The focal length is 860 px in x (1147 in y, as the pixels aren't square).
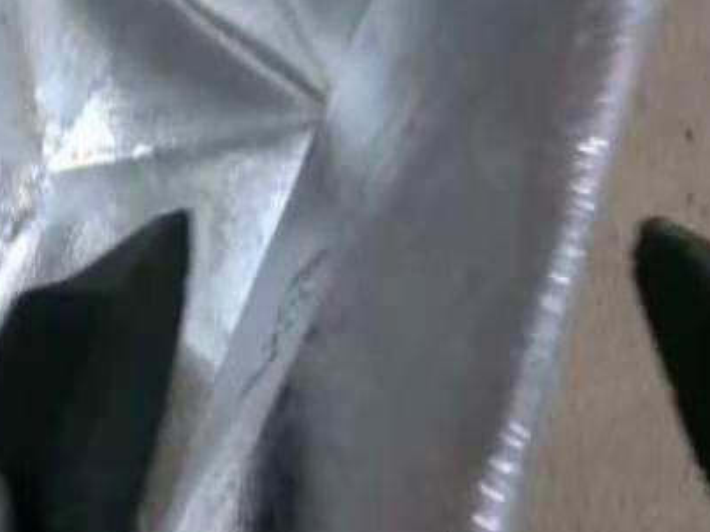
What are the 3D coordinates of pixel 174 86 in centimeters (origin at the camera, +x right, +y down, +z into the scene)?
(-7.9, -5.9, 37.4)

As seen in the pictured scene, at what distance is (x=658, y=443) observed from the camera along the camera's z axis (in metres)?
0.397

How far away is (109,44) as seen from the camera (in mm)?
370

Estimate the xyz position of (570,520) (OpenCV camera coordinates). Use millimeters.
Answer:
(93, 82, 369)

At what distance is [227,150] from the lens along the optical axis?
0.371m

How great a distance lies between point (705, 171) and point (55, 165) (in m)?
0.334

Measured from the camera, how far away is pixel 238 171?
36.9 cm

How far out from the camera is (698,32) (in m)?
0.499

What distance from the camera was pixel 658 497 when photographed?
15.26 inches

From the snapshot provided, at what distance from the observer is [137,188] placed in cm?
35.1

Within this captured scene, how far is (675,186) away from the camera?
453 mm

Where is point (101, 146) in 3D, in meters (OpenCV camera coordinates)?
(-0.106, -0.037, 0.354)

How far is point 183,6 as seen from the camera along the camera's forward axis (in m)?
0.386
